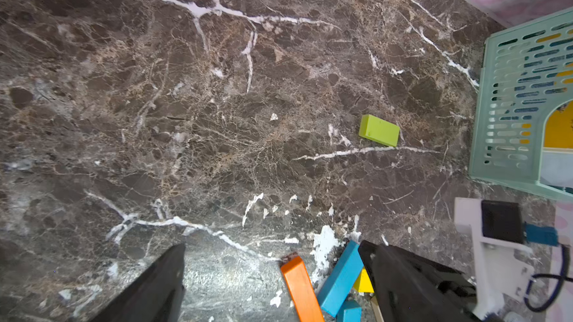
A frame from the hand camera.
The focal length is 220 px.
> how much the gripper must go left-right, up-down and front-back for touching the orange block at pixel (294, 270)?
Head 1.8 cm right, 17.7 cm down and 11.0 cm forward.
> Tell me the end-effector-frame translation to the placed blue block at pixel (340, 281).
You'd move 8.1 cm right, 20.9 cm down and 11.6 cm forward.
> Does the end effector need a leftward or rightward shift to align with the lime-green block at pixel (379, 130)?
right
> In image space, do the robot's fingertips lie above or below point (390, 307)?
In the image, the robot's fingertips are above point (390, 307).
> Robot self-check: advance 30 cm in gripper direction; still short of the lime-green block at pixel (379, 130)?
No.
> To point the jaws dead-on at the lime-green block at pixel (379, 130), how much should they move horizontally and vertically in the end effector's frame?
To line the gripper up with the lime-green block at pixel (379, 130) in its own frame, it should move 14.3 cm right and 4.8 cm down.
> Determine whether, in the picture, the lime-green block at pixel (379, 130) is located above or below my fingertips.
In the picture, the lime-green block at pixel (379, 130) is above the fingertips.
